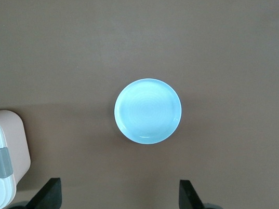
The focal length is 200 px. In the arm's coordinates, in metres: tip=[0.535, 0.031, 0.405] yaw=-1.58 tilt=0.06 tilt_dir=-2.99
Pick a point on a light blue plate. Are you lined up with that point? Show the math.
Light blue plate: pixel (147, 110)
Where the gripper would land: (128, 107)
Gap right in the image ≈ 0.052 m
Gap up in the image ≈ -0.008 m
Image right, in the arm's axes = (cos(yaw), sin(yaw)) = (cos(-1.58), sin(-1.58)) = (-0.009, -1.000)
Image up, in the arm's axes = (-sin(yaw), cos(yaw)) = (1.000, -0.009)
Move = gap right × image right + gap up × image up = 0.052 × (-0.009, -1.000) + (-0.008) × (1.000, -0.009) = (-0.008, -0.052) m
New position = tip + move = (0.535, 0.031) + (-0.008, -0.052) = (0.527, -0.021) m
Distance to move = √((-0.008)² + (-0.052)²) = 0.053 m
Lined up (within 0.02 m)? 0.053 ≥ 0.02, so no
